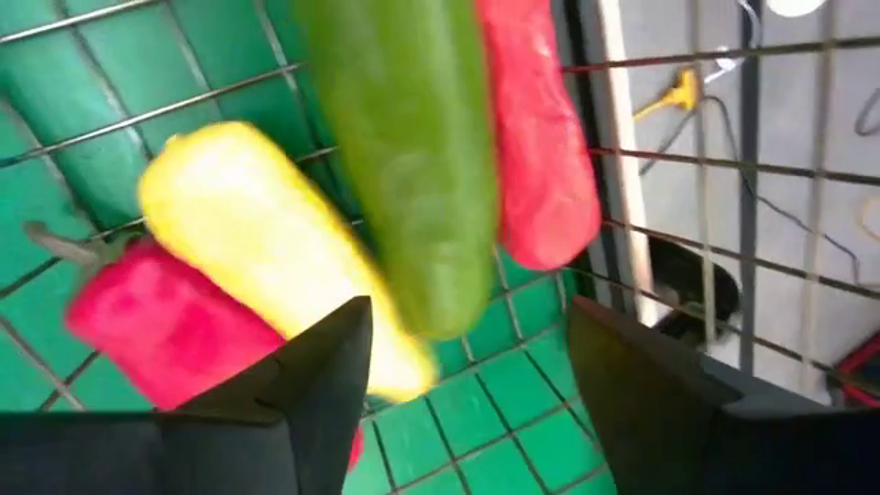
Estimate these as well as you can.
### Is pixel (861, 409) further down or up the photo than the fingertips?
down

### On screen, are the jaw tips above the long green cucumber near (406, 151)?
no

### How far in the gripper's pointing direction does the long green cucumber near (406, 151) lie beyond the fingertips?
3.3 cm

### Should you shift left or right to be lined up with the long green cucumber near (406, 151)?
left

